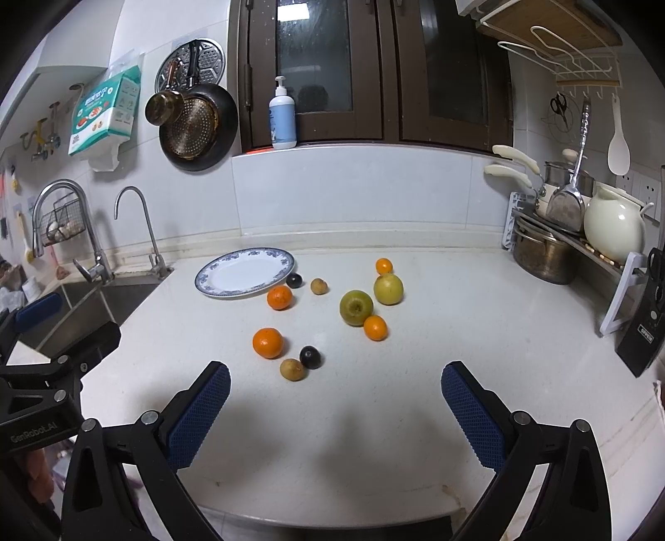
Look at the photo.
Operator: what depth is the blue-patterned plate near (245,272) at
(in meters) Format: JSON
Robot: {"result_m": 0.530}
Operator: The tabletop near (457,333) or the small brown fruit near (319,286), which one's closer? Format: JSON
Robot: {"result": "tabletop"}
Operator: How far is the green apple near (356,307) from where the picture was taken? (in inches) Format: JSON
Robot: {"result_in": 14.0}
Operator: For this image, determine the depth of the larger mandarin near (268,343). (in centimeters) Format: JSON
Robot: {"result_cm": 30.3}
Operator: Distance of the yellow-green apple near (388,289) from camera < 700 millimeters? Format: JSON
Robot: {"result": true}
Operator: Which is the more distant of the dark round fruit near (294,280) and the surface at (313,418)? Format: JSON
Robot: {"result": "dark round fruit near (294,280)"}
